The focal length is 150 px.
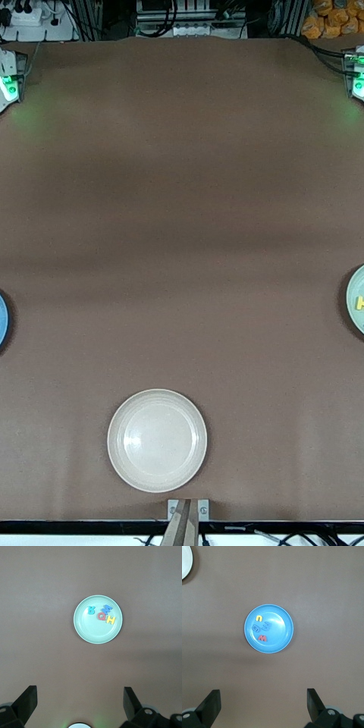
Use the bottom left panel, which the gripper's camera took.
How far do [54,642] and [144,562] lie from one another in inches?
19.72

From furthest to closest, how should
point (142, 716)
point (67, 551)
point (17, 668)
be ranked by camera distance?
1. point (17, 668)
2. point (67, 551)
3. point (142, 716)

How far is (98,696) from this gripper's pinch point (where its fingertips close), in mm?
570

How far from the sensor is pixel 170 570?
0.596m

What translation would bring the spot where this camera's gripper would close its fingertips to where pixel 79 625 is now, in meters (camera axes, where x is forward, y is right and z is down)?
(0.461, -0.037, -0.111)

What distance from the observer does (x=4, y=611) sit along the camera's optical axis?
2.076ft

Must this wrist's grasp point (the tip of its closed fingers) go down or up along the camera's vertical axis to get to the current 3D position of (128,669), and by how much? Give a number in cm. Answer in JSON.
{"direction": "down", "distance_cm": 8.3}

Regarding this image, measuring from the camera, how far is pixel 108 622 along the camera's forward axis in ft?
2.048

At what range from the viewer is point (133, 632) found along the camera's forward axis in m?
0.637

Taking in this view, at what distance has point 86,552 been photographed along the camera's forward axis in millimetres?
590

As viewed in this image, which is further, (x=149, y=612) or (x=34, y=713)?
(x=34, y=713)

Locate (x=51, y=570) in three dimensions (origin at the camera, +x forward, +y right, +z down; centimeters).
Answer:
(60.3, -16.1, -27.4)

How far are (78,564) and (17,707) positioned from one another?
0.598 metres

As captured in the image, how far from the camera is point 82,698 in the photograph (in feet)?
2.268

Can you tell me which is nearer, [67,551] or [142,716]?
[142,716]

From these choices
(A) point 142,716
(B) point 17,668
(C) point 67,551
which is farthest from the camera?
(B) point 17,668

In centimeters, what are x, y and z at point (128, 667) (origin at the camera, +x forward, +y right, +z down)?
(66.2, 16.7, 13.9)

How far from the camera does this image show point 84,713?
70.4 centimetres

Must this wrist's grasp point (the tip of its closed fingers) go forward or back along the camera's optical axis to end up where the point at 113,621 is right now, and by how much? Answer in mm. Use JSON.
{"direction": "forward", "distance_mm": 457}

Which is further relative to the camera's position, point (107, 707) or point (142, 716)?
point (107, 707)

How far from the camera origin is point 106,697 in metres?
0.688

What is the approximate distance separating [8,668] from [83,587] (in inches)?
19.63

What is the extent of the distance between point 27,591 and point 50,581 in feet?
0.355

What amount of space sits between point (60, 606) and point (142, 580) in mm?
353

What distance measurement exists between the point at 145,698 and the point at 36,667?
52.3cm

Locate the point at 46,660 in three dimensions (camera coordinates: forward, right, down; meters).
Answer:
(0.665, -0.202, 0.106)

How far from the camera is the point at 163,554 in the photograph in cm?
58.8
